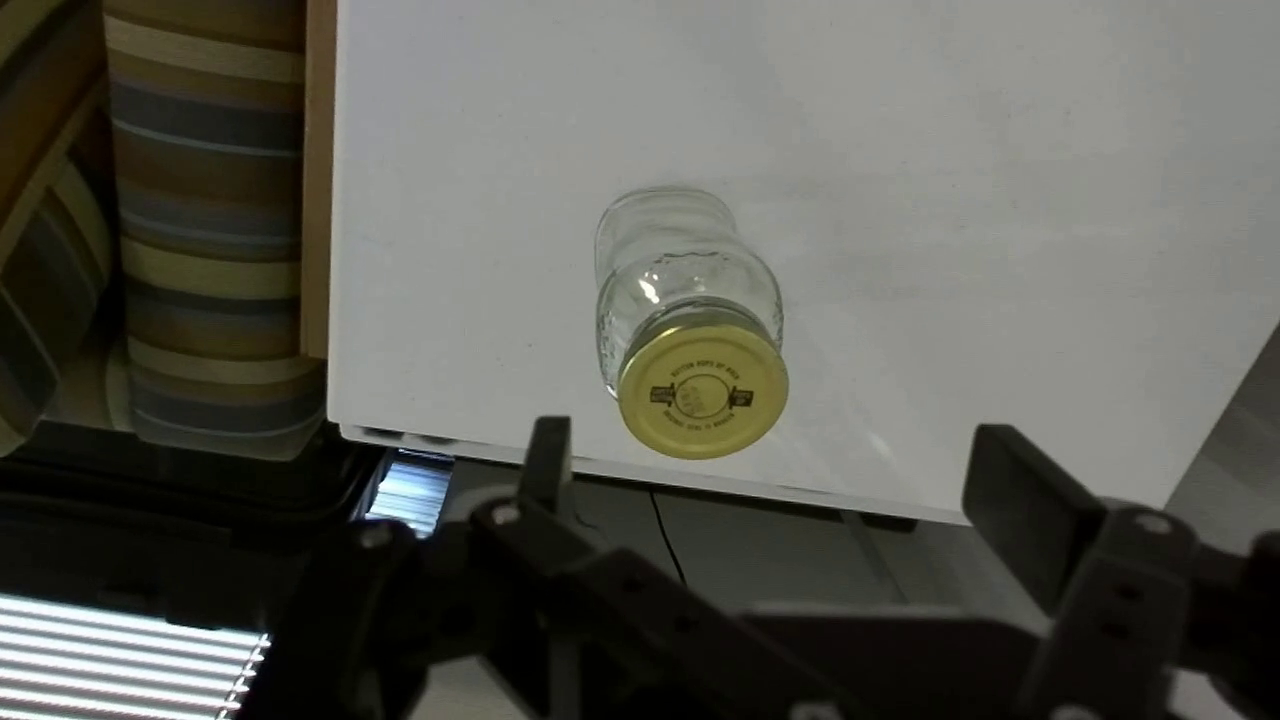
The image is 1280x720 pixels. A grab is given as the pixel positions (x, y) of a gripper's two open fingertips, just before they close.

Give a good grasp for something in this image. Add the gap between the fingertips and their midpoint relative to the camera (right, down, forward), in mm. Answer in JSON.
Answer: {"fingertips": [[584, 373], [795, 319]], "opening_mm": 90, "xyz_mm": [20, -7, 303]}

